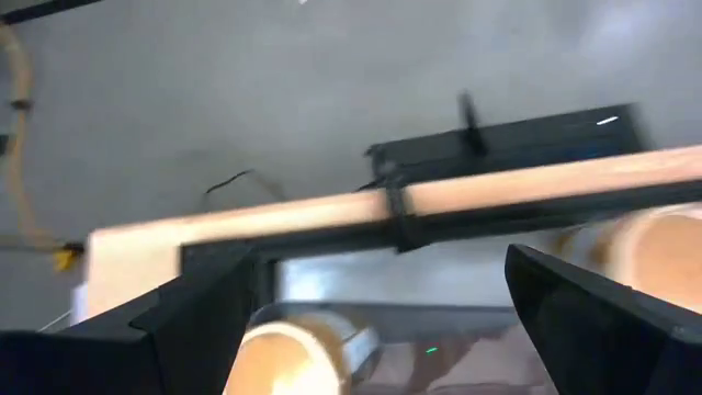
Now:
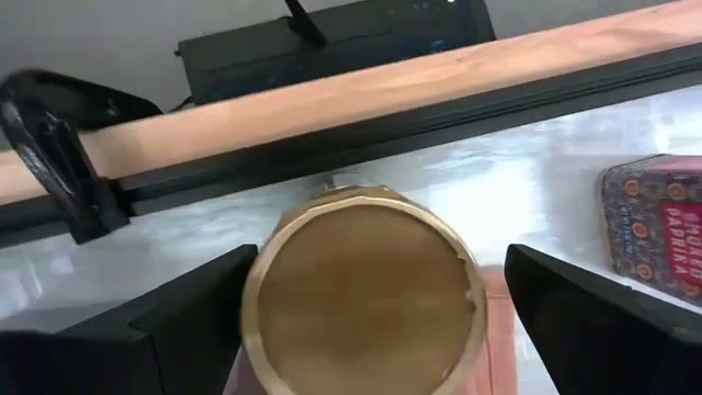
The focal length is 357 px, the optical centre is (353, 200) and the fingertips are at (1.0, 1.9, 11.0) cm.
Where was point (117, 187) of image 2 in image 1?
[426, 220]
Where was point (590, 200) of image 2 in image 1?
out of view
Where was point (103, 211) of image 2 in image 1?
[415, 234]
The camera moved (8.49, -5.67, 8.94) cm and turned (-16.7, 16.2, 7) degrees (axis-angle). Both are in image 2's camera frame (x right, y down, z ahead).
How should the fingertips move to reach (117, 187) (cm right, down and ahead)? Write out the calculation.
Match in image 1: (426, 220)
Lens distortion: small
With the camera's turn undone = (426, 220) rotated by (16.7, -16.2, -7) degrees = (320, 111)
Parallax in x = 320 − 117 = 203 px
Pixels from centre = 320 − 353 = -33 px
Depth = (focal length × move right − pixels from centre × move ahead) ÷ parallax = (357 × 8.49 − (-33) × 8.94) ÷ 203 = (3030.93 − (-295.02)) ÷ 203 = 3325.95 ÷ 203 = 16.4 cm
Right of the camera ≈ -11.0 cm
Down from the camera ≈ -0.6 cm
Offset = (right, down, depth) − fingertips = (-11.0, -0.6, 16.4) − (1.0, 1.9, 11.0) = (-12.0, -2.5, 5.4) cm
Is that point where the fingertips would close? no
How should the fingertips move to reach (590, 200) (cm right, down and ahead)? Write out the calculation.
Match in image 1: out of view, so can't triangulate
Depth ≈ 19.7 cm
Right of the camera = (x − centre x) × depth ÷ focal length = (590 − 353) × 19.7 ÷ 357 = 13.1 cm
Down from the camera = (y − centre y) × depth ÷ focal length = (200 − 200) × 19.7 ÷ 357 = 0.0 cm
Offset = (right, down, depth) − fingertips = (13.1, 0.0, 19.7) − (1.0, 1.9, 11.0) = (12.1, -1.9, 8.7) cm
Is that point where the fingertips would close? no
